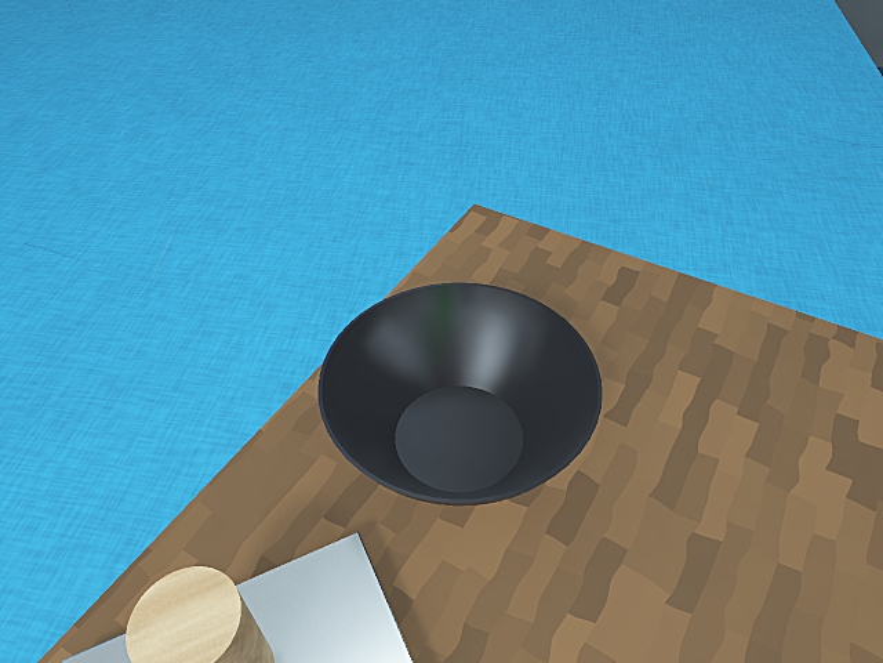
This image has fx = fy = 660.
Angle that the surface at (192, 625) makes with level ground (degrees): 0 degrees
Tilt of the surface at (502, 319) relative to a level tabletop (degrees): 59 degrees
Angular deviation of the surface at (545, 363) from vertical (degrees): 34 degrees
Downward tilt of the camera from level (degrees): 46 degrees
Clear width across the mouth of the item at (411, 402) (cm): 9.8 centimeters
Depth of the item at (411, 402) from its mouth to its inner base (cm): 3.6 centimeters
